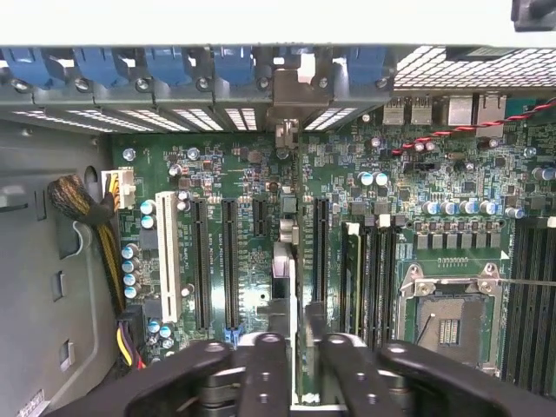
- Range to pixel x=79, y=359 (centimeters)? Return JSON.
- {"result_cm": 19.1}
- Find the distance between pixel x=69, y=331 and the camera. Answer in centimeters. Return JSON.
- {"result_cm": 18.2}
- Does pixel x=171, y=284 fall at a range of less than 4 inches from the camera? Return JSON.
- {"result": false}
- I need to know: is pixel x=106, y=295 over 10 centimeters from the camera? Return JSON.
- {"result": true}
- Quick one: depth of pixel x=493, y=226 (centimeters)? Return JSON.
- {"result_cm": 23.8}
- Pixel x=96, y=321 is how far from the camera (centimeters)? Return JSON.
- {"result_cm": 21.1}
